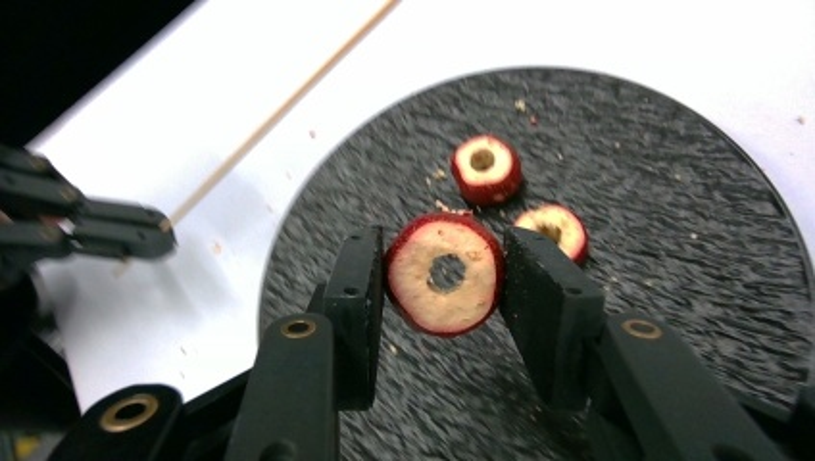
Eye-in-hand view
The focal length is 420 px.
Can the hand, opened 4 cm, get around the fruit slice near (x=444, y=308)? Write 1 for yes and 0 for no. 1
